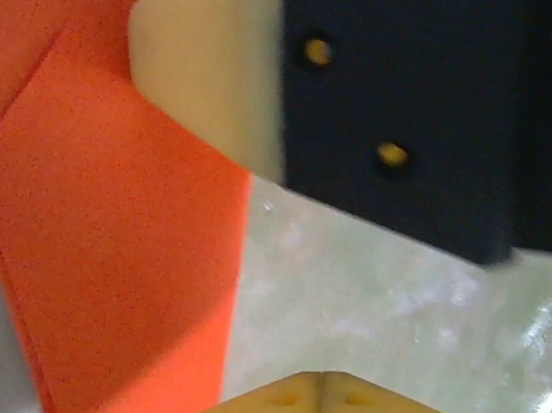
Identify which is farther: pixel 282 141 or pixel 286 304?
pixel 286 304

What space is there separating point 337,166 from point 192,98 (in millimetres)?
26

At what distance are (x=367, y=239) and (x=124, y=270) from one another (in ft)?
0.219

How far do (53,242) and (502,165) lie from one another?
75mm

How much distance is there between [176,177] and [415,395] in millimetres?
115

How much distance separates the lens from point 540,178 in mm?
70

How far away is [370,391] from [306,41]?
0.053 meters

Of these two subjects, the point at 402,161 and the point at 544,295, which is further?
the point at 544,295

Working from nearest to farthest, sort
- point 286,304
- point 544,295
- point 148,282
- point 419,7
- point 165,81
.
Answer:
point 419,7, point 165,81, point 148,282, point 286,304, point 544,295

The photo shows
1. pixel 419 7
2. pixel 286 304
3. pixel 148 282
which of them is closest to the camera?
pixel 419 7

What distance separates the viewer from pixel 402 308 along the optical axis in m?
0.157

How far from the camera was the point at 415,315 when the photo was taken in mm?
162

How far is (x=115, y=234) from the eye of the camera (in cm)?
10.1

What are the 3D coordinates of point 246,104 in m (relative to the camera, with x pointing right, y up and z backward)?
(-0.004, 0.014, -0.071)

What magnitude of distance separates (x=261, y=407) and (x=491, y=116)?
0.052m

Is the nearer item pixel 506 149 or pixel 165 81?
pixel 506 149

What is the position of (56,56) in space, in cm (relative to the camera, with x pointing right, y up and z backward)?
(-3.6, 2.5, -8.9)

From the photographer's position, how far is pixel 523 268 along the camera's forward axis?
0.197 metres

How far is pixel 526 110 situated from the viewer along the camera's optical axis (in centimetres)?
6.5

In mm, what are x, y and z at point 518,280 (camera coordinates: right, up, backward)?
(94, -29, -197)

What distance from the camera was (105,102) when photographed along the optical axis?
0.313 ft

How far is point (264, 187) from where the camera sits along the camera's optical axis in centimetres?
11.9

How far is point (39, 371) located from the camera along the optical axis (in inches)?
3.85
